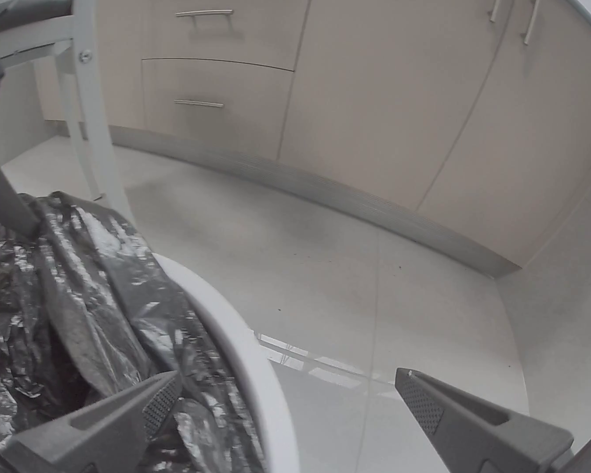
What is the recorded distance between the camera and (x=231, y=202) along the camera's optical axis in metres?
0.602

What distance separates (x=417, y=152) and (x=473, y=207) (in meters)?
0.209

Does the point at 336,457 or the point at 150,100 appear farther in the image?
the point at 150,100

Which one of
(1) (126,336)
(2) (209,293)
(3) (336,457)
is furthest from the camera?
(3) (336,457)

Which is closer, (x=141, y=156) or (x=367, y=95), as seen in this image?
(x=367, y=95)

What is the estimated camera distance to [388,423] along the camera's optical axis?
0.274 meters

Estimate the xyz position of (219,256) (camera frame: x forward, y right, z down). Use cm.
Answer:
(45.3, -15.7, 4.0)

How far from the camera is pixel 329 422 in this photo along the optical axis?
0.266 metres

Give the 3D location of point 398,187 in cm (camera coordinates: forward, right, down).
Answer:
(54.1, 25.6, -12.3)

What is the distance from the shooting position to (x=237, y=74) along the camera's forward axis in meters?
0.472

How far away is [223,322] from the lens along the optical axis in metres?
0.105

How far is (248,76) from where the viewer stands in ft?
1.546

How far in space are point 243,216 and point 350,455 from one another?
53.5 centimetres

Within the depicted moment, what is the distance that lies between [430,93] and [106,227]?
1.844 feet

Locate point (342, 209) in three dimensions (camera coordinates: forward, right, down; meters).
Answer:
(0.686, 0.141, -0.084)

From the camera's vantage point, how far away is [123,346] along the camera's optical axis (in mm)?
75

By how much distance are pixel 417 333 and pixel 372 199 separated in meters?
0.375

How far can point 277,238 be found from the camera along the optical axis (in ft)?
1.757

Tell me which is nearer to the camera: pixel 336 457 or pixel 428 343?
pixel 336 457

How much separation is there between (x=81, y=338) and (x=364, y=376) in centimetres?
38.7

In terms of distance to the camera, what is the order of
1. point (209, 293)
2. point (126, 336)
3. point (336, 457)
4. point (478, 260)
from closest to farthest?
point (126, 336), point (209, 293), point (336, 457), point (478, 260)

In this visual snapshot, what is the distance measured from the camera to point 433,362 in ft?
1.217

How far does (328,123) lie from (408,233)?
1.324ft
